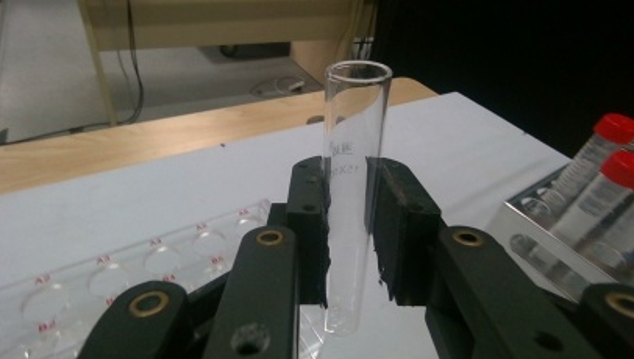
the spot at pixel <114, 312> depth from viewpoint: 5.5 cm
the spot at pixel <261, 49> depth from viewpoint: 239.4 cm
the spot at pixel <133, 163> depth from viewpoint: 34.7 cm
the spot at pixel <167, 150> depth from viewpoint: 36.9 cm
